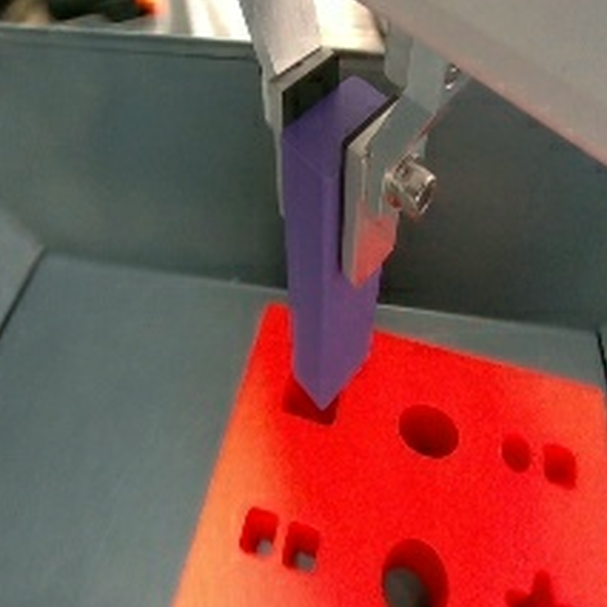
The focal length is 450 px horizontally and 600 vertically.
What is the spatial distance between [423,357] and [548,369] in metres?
0.123

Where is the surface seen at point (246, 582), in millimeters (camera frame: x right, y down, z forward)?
(-31, 113, 238)

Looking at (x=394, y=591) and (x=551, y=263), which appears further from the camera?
(x=551, y=263)

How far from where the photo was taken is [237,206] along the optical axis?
0.360 metres

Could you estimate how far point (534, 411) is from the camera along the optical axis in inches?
10.88

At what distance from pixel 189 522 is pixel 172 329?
125 millimetres

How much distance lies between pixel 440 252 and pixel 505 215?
2.02 inches

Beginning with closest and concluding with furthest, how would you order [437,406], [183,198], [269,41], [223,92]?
[269,41] < [437,406] < [223,92] < [183,198]

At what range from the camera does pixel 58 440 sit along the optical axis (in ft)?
1.096

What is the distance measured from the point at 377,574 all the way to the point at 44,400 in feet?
0.897

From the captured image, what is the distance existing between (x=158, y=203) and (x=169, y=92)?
0.247ft

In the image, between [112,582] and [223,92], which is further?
[223,92]

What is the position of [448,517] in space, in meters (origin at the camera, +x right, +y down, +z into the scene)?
(0.083, 0.091, 0.249)

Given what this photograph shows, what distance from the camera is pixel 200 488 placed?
31.3 centimetres

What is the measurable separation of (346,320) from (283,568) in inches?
4.93

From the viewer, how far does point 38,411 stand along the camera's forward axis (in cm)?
34.5

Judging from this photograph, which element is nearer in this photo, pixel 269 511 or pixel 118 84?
pixel 269 511

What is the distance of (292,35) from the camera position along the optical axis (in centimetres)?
12.7

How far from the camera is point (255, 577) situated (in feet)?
0.784

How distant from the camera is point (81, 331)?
0.378m

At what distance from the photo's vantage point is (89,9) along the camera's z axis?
36.4 centimetres

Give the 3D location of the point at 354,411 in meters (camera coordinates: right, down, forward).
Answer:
(0.033, 0.052, 0.281)

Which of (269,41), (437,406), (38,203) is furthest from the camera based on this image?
(38,203)
